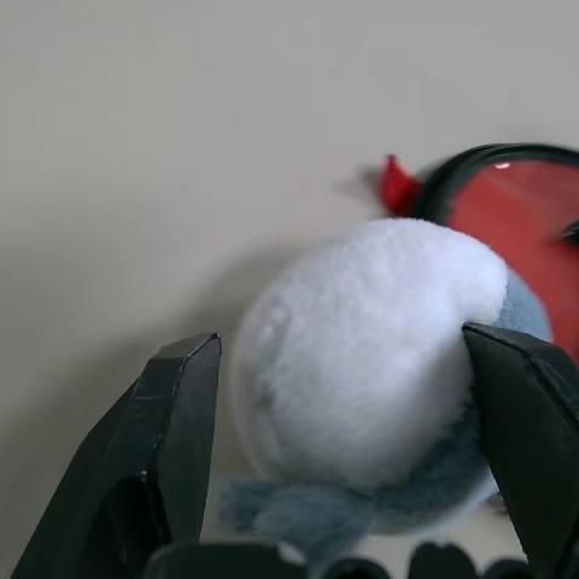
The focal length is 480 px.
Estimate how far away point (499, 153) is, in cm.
21.0
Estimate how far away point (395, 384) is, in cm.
8.7
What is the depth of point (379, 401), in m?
0.09
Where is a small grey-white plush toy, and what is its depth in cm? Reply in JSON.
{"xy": [356, 415], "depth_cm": 8.5}
